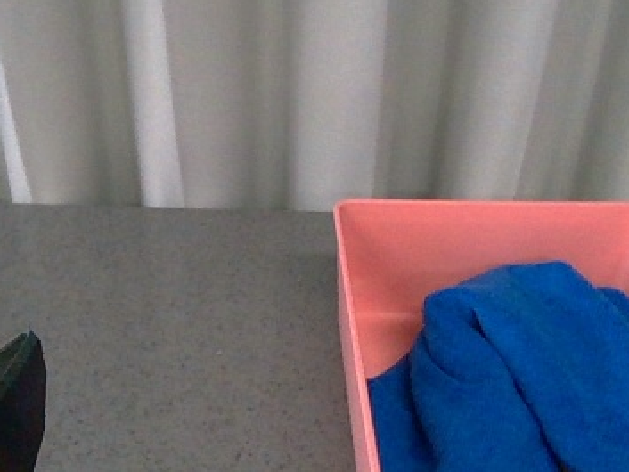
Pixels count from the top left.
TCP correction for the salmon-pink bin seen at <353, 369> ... 4.0 cm right, 22.2 cm down
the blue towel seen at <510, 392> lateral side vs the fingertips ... Right
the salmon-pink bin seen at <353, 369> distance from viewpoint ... 40.9 cm
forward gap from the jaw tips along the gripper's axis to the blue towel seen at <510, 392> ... 23.3 cm
